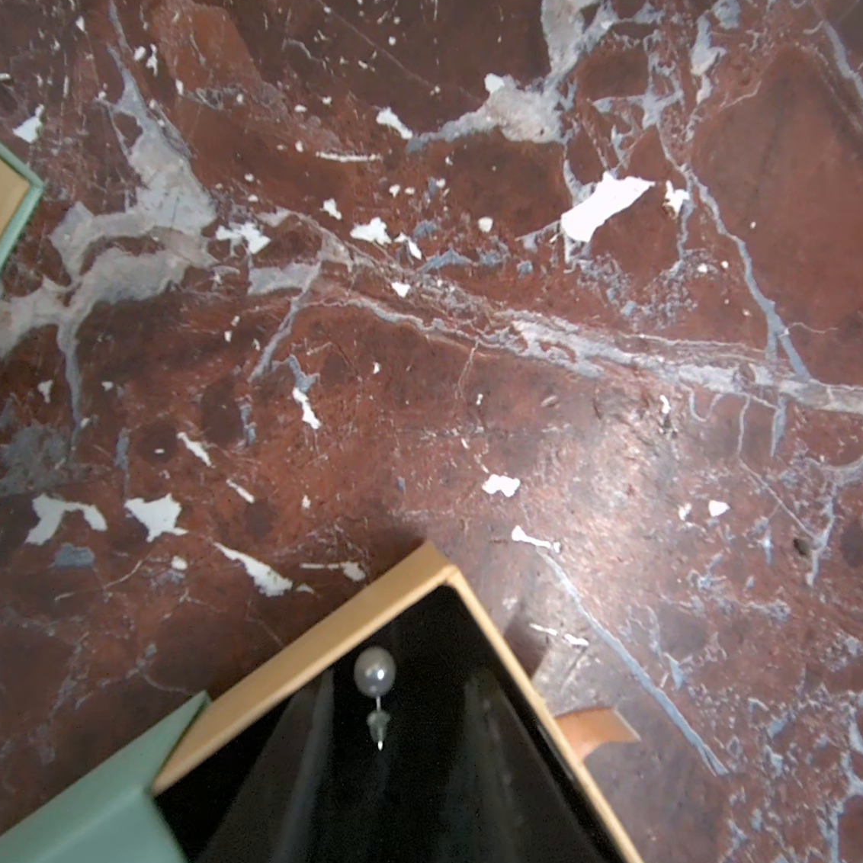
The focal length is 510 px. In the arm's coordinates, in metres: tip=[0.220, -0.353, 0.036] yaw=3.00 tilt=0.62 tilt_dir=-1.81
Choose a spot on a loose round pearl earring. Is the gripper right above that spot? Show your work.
Loose round pearl earring: at (373, 679)
Where the gripper would land: (399, 693)
Gap right in the image ≈ -0.006 m
Gap up in the image ≈ 0.003 m
Image right, in the arm's axes = (cos(yaw), sin(yaw)) = (cos(3.00), sin(3.00)) = (-0.990, 0.141)
Image up, in the arm's axes = (-sin(yaw), cos(yaw)) = (-0.141, -0.990)
Move = gap right * image right + gap up * image up = -0.006 * (-0.990, 0.141) + 0.003 * (-0.141, -0.990) = (0.006, -0.004) m
New position = tip + move = (0.220, -0.353) + (0.006, -0.004) = (0.226, -0.357) m
Distance to move = sqrt(0.006^2 + (-0.004)^2) = 0.007 m
Lined up (within 0.02 m)? 0.007 < 0.02, so yes
